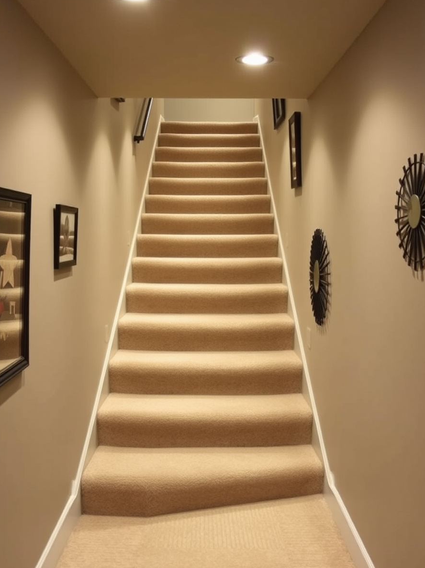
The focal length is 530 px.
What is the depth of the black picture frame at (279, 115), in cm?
420.3
